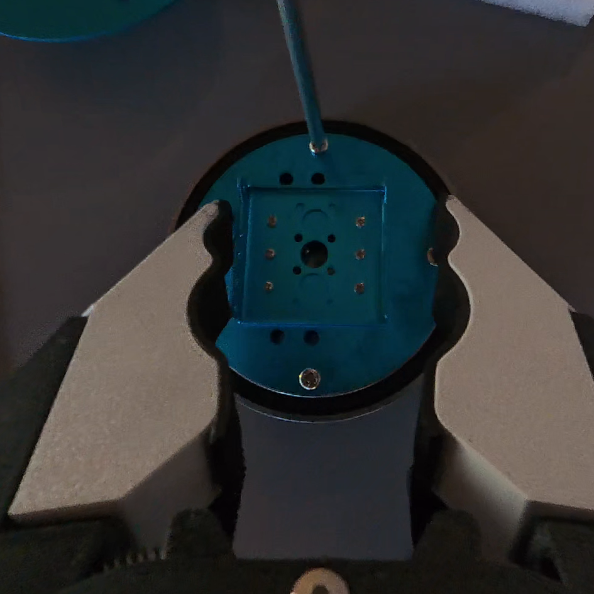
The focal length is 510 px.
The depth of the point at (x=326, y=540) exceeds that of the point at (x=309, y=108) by 1.0 in.
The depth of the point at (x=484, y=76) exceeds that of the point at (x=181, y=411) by 3.7 in.
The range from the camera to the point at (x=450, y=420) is 2.9 in.
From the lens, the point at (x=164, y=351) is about 3.5 in away.
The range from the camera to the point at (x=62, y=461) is 2.9 in.
